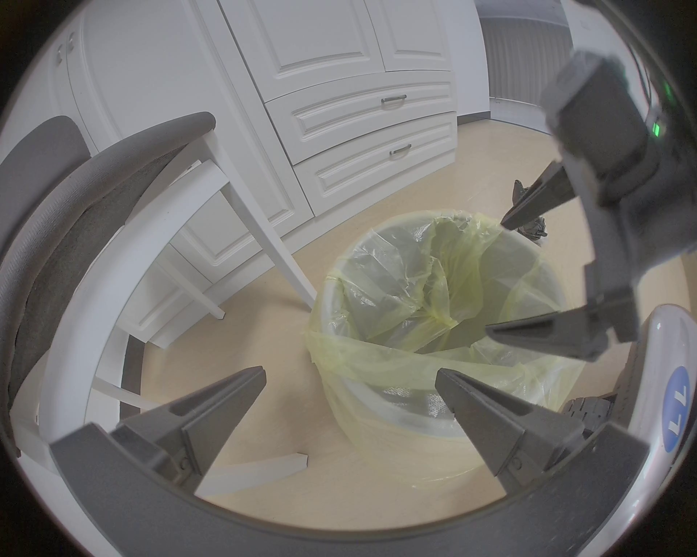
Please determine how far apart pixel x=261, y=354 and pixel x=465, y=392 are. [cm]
They're about 47.5 centimetres apart.
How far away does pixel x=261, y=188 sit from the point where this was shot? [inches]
Close to 18.0 inches.
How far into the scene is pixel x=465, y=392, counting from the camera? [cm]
I'd say 6.1 centimetres.
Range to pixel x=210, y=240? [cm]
Looks like 45.6 centimetres.
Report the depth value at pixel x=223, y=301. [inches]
23.4 inches, roughly.
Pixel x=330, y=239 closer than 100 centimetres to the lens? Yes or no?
Yes.
